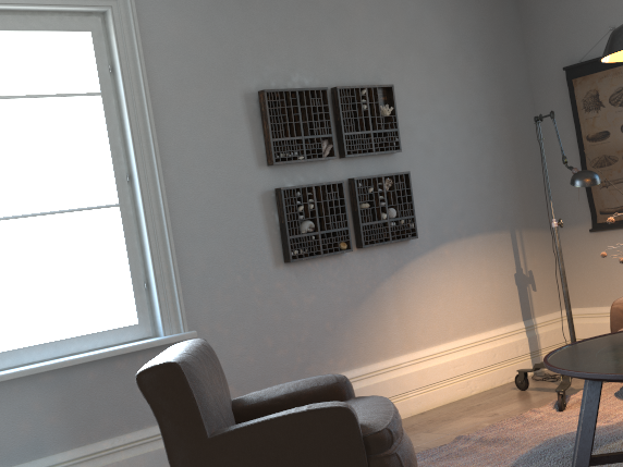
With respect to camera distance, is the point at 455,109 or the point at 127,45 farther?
the point at 455,109

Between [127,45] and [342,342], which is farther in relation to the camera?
[342,342]

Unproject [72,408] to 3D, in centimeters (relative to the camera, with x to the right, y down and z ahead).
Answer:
(-111, 82, 444)

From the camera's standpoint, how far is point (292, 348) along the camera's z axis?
5.30 metres

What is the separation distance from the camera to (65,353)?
449 centimetres

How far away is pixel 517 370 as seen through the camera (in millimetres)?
5989

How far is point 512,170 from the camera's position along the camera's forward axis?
21.9 feet

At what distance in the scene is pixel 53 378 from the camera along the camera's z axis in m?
4.40

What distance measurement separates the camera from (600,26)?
6.44 meters

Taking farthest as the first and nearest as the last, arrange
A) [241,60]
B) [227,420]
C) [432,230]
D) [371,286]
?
1. [432,230]
2. [371,286]
3. [241,60]
4. [227,420]

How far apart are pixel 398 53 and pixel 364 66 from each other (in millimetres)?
318

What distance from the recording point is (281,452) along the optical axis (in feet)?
11.2

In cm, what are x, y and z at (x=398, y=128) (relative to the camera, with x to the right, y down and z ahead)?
(52, -64, 591)

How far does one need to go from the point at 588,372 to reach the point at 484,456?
1030mm

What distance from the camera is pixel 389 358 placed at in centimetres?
575

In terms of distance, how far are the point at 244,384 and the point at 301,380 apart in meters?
0.99

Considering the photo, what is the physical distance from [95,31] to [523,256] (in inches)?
132

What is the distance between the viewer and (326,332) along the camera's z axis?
17.9ft

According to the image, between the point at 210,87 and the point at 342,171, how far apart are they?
989 millimetres

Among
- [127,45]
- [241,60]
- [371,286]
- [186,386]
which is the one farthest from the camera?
[371,286]

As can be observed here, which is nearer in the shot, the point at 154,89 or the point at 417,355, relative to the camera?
the point at 154,89

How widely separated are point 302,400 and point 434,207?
7.89ft

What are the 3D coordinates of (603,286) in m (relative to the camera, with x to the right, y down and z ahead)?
(1.99, 0.36, 6.66)
